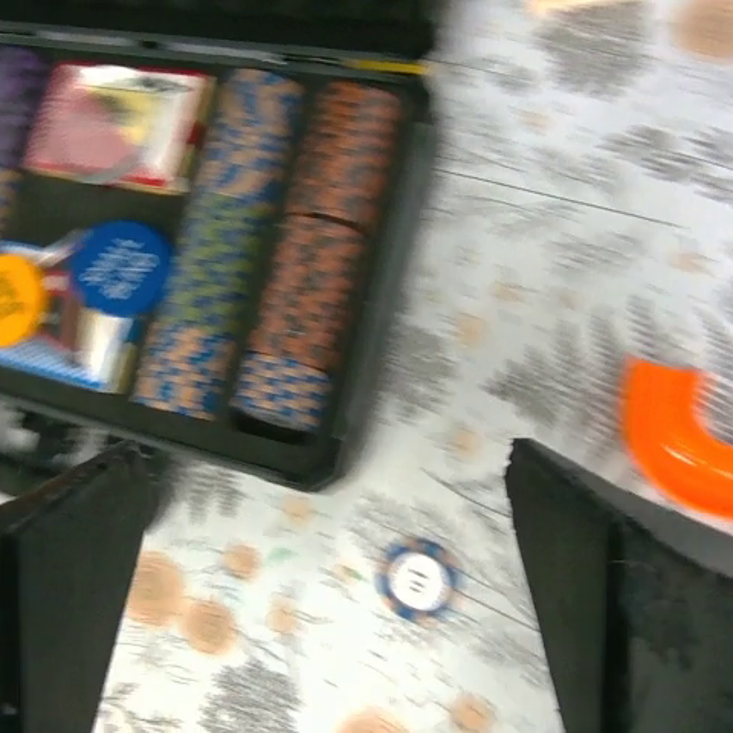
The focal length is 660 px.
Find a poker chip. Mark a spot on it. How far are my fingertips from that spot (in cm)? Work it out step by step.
Where the fingertips would meet: pixel (326, 455), depth: about 14.9 cm
Poker chip: pixel (420, 581), depth: about 33.3 cm
Ahead = object depth - fingertip depth = 33.3 - 14.9 = 18.4 cm
Right of the fingertips: about 4.7 cm
Down from the fingertips: about 8.6 cm
Distance = sqrt(ahead^2 + right^2 + down^2) = sqrt(18.4^2 + 4.7^2 + 8.6^2) = 20.8 cm
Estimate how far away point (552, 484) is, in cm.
11.9
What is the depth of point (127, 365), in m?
0.328
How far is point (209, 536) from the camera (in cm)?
36.5
